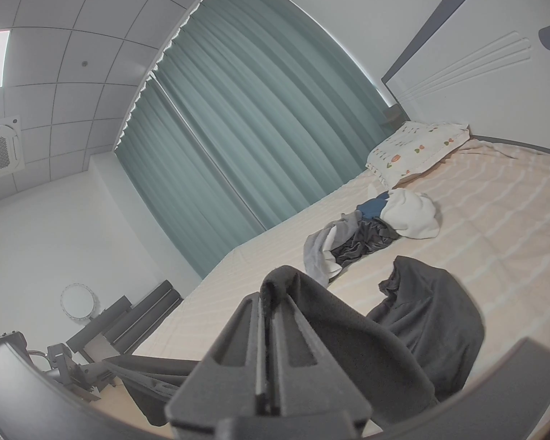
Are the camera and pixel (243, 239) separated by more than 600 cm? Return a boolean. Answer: False
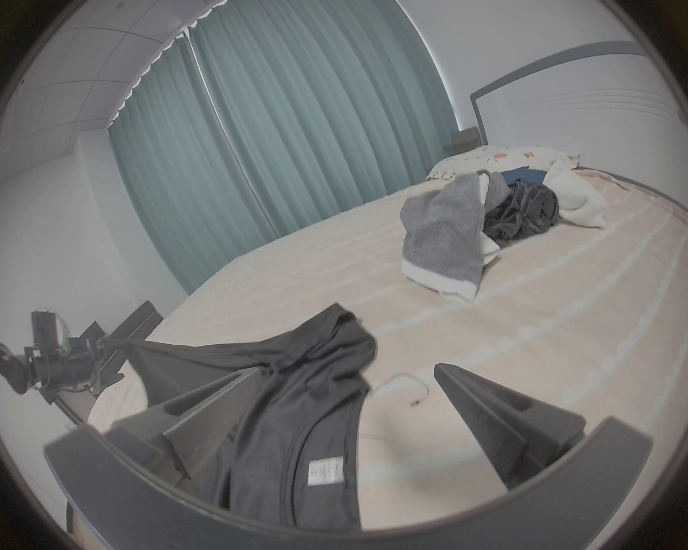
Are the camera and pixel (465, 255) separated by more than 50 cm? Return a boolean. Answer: False
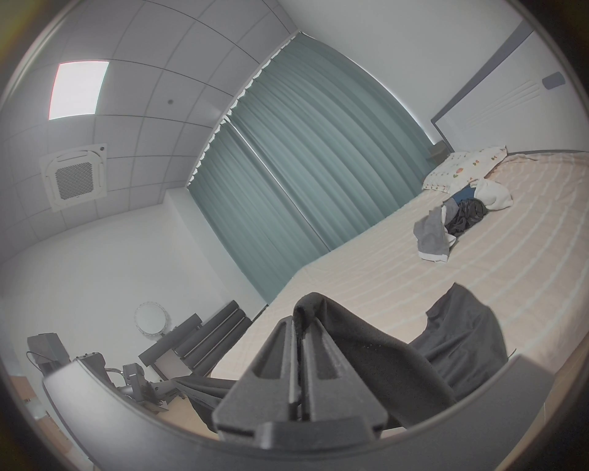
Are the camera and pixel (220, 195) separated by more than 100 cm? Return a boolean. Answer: True
